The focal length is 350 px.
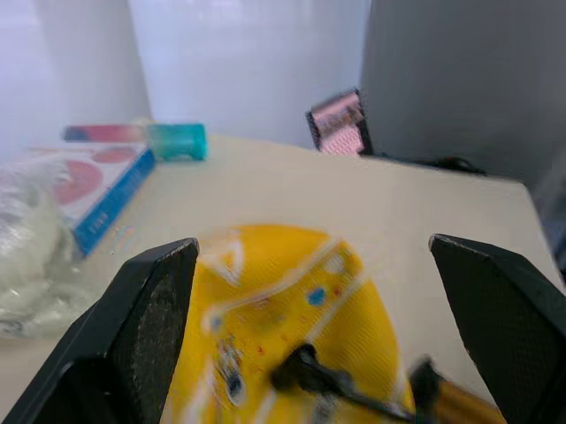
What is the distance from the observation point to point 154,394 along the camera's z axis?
0.069m

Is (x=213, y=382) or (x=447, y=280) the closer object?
(x=447, y=280)

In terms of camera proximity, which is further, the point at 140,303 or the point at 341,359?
the point at 341,359

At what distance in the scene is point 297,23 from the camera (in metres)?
0.898

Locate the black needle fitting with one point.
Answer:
[304, 370]

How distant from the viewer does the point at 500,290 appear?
72mm

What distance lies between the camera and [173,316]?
8.0 centimetres

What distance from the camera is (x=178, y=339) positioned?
84 mm

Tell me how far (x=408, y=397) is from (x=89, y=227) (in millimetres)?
349

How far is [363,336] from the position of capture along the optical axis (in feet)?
0.707

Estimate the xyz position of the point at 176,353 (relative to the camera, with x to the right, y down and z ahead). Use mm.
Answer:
(-25, 35, 83)

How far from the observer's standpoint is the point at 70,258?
1.056 ft

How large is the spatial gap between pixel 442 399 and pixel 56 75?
0.806m

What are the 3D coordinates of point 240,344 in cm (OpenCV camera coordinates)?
(-2.3, 7.3, 18.7)

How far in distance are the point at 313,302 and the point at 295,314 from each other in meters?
0.015

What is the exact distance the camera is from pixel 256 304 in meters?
0.188

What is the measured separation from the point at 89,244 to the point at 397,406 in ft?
1.121

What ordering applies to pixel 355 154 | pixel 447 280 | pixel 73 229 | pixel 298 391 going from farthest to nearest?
1. pixel 355 154
2. pixel 73 229
3. pixel 298 391
4. pixel 447 280
